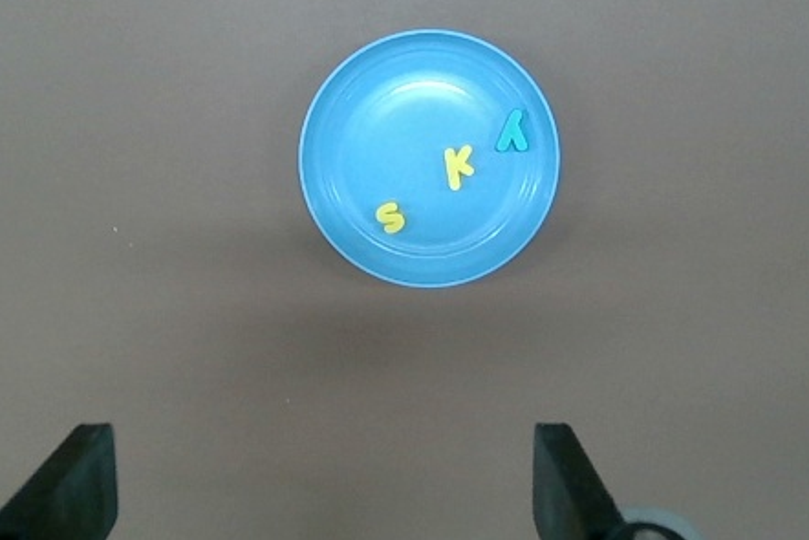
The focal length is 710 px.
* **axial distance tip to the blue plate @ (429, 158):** 0.397 m
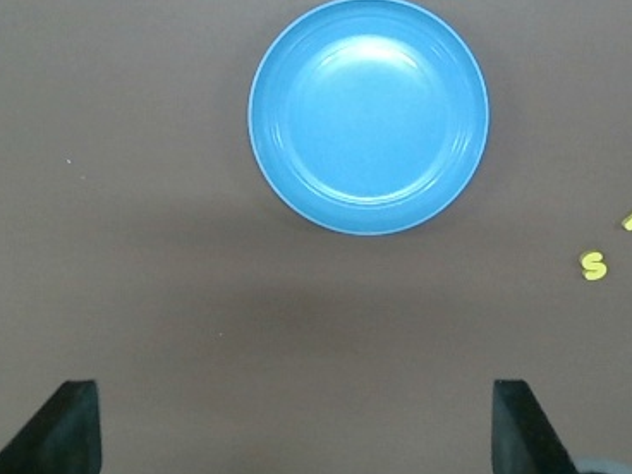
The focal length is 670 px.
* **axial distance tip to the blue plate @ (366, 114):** 0.406 m
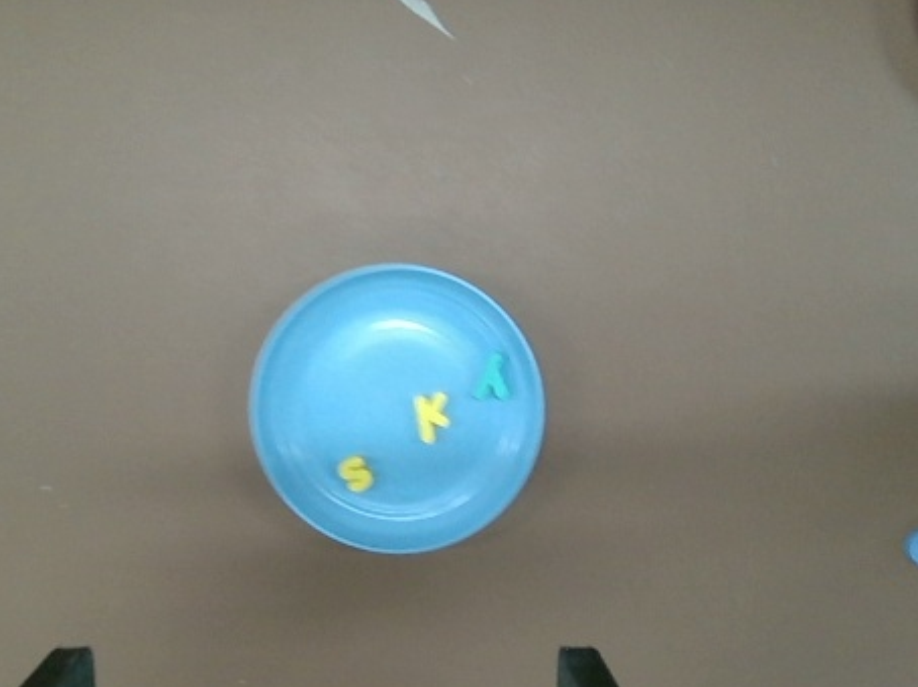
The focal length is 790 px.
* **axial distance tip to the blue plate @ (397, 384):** 0.385 m
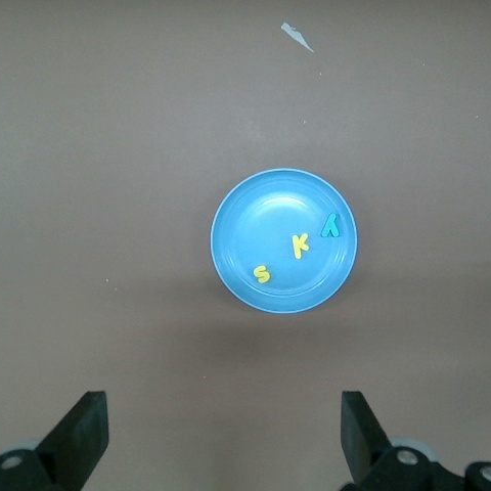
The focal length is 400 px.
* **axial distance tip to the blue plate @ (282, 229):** 0.394 m
